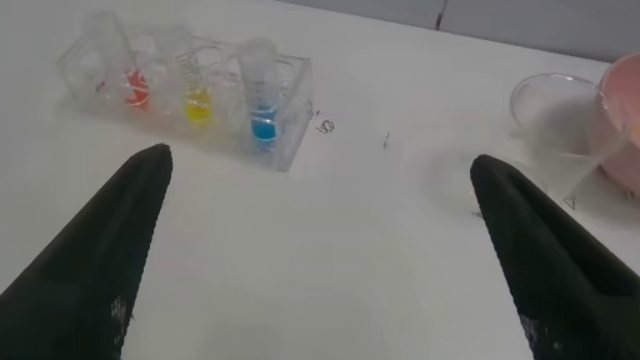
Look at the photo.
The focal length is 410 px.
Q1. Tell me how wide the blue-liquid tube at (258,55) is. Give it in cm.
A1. 2.7 cm

